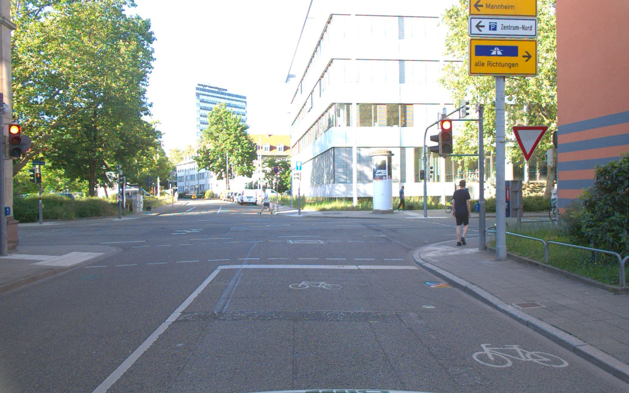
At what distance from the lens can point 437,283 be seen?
31.1 ft

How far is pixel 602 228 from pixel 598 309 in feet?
9.21

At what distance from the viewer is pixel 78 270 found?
1180 centimetres

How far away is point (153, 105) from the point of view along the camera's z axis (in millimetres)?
44253

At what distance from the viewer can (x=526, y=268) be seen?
10.1 meters

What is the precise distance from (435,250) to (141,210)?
37.0m

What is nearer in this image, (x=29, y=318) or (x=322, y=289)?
(x=29, y=318)

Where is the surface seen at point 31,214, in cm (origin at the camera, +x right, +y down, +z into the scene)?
(-1756, 123, 3219)

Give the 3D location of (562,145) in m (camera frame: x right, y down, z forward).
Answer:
(7.86, -1.49, 17.17)

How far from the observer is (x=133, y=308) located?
7.48 meters

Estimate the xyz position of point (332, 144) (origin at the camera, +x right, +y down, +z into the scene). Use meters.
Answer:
(1.09, -4.11, 46.94)

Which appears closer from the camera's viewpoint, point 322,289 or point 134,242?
point 322,289

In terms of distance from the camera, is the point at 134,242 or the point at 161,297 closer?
the point at 161,297

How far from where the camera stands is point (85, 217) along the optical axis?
34.8m

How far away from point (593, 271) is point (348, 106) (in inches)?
1578

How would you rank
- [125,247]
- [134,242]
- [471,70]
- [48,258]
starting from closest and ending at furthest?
[471,70]
[48,258]
[125,247]
[134,242]

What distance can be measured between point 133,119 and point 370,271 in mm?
30840

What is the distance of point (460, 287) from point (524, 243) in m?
3.60

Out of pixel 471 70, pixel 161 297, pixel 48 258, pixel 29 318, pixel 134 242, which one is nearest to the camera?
pixel 29 318

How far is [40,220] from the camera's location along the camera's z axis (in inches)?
1280

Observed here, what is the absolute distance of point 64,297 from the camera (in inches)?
336

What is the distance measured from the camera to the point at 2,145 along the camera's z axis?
1352 cm

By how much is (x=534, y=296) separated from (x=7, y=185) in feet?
43.5
